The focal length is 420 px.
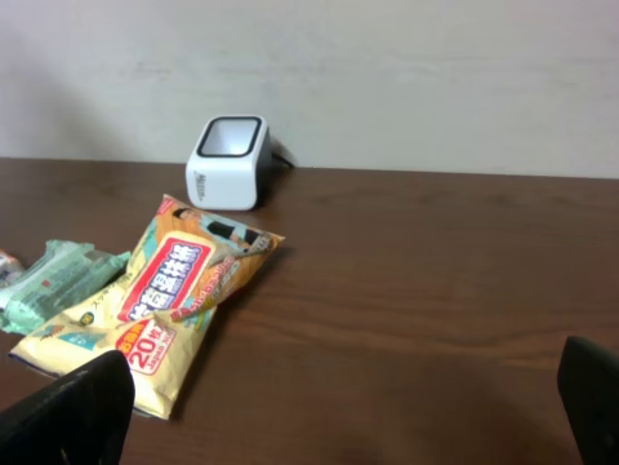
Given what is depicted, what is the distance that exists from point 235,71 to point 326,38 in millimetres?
137

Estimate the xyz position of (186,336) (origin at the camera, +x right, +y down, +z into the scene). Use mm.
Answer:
(-85, 72, 299)

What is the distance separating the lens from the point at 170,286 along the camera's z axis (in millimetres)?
332

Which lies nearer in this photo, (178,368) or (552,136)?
(178,368)

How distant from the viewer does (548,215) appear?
46.0 centimetres

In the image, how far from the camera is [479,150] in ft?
1.815

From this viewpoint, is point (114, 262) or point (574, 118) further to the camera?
point (574, 118)

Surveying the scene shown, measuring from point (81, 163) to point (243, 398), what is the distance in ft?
1.902

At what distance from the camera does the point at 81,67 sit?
24.96 inches

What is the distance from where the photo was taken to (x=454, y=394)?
0.905 ft

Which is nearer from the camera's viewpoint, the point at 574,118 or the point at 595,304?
the point at 595,304

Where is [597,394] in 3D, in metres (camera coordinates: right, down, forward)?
(0.058, 0.032, 0.079)

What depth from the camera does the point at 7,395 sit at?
0.310 m

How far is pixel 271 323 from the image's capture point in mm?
351

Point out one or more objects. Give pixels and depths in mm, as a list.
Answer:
- yellow bag (155,304): 319 mm

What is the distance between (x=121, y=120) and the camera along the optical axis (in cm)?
66.7

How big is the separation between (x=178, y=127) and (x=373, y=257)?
1.293 ft

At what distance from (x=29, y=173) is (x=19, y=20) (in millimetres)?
222
